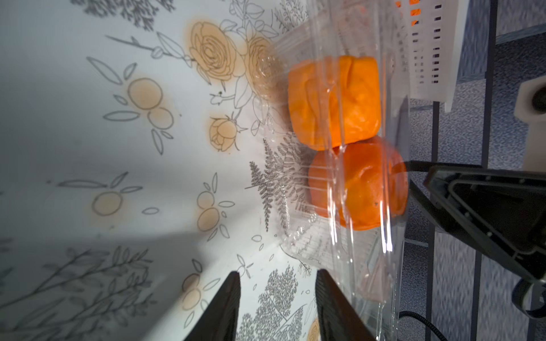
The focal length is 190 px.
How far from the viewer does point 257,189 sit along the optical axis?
130 mm

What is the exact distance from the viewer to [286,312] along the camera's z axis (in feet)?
0.524

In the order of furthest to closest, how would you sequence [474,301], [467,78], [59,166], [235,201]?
[474,301]
[467,78]
[235,201]
[59,166]

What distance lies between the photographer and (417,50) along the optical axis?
19.6 cm

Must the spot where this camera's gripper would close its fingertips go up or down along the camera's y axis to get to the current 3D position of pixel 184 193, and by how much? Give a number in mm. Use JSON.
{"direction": "up", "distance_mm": 40}

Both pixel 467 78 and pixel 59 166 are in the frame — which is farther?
pixel 467 78

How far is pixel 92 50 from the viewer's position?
0.066m

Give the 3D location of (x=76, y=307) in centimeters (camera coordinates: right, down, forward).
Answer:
(-6.7, 4.3, 6.4)

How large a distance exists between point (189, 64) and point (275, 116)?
6.6 centimetres

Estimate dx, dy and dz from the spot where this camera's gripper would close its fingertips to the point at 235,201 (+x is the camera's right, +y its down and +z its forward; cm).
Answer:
(-2.4, -3.3, 2.0)

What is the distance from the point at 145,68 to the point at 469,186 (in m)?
0.202

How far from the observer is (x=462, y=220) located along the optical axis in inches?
5.19

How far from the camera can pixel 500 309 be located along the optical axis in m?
0.464

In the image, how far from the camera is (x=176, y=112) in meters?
0.088

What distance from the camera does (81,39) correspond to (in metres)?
0.064

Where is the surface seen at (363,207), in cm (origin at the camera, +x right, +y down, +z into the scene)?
(5.9, 2.4, 13.0)

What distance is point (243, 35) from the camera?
0.117m

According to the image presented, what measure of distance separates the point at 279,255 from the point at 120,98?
0.133 meters

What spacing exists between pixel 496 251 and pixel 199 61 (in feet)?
0.697

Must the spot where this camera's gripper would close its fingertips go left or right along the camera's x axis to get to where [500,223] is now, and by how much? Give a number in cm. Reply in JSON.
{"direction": "right", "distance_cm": 14.9}

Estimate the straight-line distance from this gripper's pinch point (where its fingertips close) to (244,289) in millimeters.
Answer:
41

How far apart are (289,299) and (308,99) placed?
151 millimetres

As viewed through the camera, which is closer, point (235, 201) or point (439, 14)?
point (235, 201)

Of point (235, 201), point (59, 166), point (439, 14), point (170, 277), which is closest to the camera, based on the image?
point (59, 166)

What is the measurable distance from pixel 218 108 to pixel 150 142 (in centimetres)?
3.9

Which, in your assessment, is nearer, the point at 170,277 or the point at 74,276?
the point at 74,276

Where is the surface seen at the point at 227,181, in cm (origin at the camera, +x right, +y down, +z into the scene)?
(-2.8, 0.7, 11.0)
